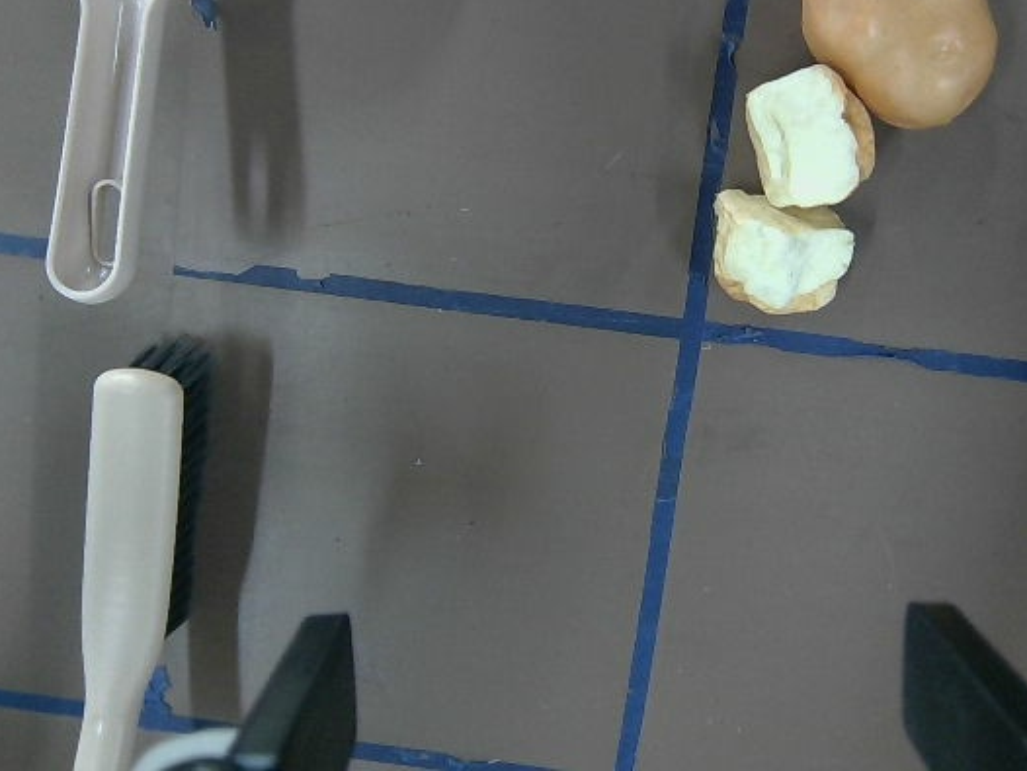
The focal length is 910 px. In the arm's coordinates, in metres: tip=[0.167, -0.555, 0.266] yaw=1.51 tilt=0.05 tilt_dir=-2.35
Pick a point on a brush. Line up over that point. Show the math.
Brush: pixel (149, 405)
Spot straight below the gripper: (605, 379)
Error right in the image: about -0.197 m
Error up in the image: about 0.000 m
Image right, in the arm's axes = (cos(yaw), sin(yaw)) = (cos(1.51), sin(1.51)) = (0.061, 0.998)
Image up, in the arm's axes = (-sin(yaw), cos(yaw)) = (-0.998, 0.061)
Move = error right * image right + error up * image up = -0.197 * (0.061, 0.998) + 0.000 * (-0.998, 0.061) = (-0.012, -0.197) m
New position = tip + move = (0.167, -0.555) + (-0.012, -0.197) = (0.155, -0.752) m
Distance to move = sqrt((-0.012)^2 + (-0.197)^2) = 0.197 m
Lined up before moving (within 0.02 m)? 0.197 >= 0.02, so no
